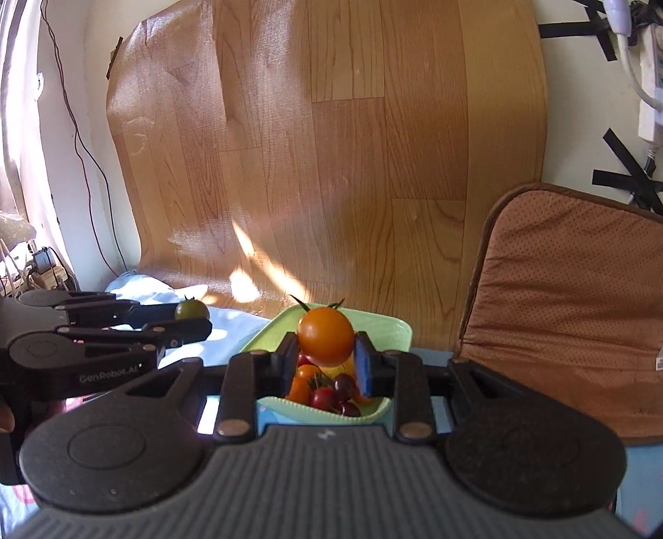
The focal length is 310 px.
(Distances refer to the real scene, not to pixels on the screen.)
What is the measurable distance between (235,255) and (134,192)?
31.0cm

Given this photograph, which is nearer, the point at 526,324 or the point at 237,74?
the point at 526,324

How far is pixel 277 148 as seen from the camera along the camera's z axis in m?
0.393

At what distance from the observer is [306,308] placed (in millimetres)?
422

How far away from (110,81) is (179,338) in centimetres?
66.6

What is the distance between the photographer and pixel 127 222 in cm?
65.3

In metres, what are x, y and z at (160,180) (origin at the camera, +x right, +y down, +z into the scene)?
(-0.319, -0.168, 0.530)

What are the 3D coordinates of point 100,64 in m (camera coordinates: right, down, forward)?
(-0.538, -0.484, 0.472)

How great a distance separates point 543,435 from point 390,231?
0.358 meters

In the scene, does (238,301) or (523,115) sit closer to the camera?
(523,115)

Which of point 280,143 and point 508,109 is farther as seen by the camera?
point 280,143

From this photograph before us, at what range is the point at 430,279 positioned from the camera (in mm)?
403

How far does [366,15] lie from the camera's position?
0.267 meters

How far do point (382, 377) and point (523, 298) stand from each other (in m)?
0.333

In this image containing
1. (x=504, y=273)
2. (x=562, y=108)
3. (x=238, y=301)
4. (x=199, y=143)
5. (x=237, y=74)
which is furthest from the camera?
(x=238, y=301)

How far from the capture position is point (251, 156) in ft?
1.376

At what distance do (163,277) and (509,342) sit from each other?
673 mm

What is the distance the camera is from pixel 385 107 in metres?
0.304

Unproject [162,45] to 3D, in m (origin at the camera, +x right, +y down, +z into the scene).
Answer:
(-0.281, -0.383, 0.379)

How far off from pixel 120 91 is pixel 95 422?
0.681 m

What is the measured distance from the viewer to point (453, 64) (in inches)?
9.92

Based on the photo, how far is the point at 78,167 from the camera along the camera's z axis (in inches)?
22.51

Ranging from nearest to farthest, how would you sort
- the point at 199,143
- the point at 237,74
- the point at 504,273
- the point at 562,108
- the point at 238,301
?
1. the point at 562,108
2. the point at 504,273
3. the point at 237,74
4. the point at 199,143
5. the point at 238,301
